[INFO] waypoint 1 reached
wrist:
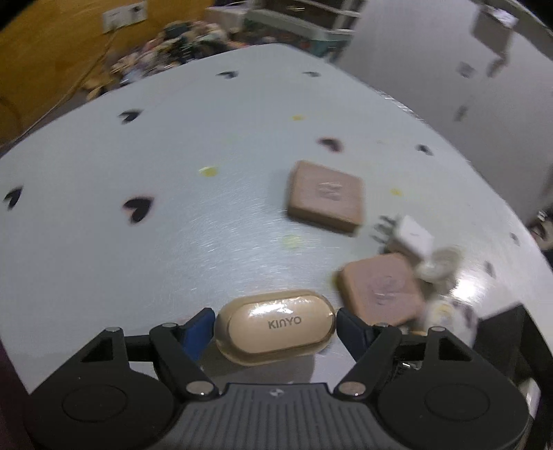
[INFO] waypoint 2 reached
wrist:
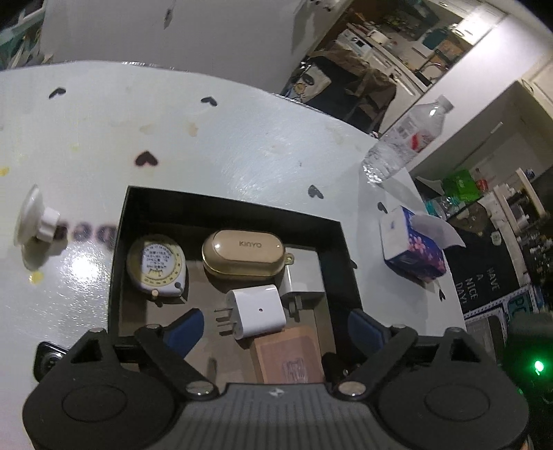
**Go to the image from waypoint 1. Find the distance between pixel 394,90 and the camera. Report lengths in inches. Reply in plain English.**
Somewhere near 32.7 inches.

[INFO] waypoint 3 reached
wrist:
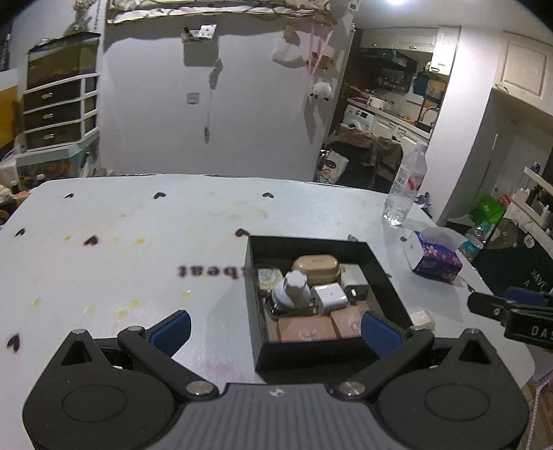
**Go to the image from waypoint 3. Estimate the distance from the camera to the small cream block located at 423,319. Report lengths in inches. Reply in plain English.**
Somewhere near 14.4 inches.

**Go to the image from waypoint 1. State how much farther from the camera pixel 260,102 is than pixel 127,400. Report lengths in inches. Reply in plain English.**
Approximately 10.7 inches.

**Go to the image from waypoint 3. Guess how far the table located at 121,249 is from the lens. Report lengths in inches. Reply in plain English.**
Close to 15.0 inches.

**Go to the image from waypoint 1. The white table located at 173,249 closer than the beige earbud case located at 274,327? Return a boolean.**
False

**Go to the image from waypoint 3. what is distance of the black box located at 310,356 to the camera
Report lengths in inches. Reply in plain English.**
It's roughly 10.5 inches from the lens.

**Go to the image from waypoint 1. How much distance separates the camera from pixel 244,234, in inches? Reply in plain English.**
It's roughly 8.8 inches from the lens.

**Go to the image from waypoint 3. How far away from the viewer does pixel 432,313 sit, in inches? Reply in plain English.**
Estimated at 15.7 inches.

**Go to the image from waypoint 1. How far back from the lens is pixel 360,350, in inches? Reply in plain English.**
Approximately 4.2 inches.

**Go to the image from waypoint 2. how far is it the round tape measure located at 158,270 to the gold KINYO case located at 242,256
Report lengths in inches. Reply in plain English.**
Close to 2.8 inches.

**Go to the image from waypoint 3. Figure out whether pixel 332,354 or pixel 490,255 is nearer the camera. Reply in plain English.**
Pixel 332,354, I think.

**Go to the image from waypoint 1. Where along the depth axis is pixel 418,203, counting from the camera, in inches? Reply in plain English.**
Around 11.6 inches.

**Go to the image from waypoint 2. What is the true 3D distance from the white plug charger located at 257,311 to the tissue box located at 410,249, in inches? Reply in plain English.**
Around 9.7 inches, point to point.

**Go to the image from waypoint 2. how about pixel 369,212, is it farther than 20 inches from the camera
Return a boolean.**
False

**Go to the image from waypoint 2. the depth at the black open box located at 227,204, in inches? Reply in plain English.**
Approximately 7.9 inches.

